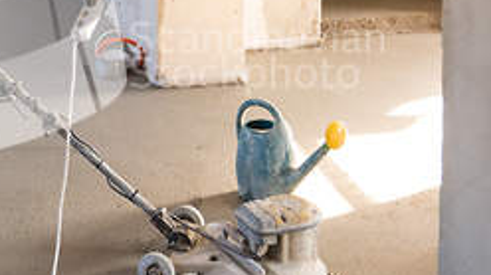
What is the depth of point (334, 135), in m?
3.174
